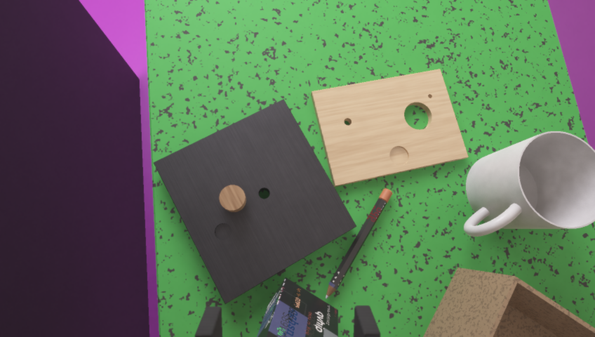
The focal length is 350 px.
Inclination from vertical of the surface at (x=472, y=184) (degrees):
2
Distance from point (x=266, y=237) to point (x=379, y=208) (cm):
12.3
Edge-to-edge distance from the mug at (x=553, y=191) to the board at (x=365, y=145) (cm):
1.2
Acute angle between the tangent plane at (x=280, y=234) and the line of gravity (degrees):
90
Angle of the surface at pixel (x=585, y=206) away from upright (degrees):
1
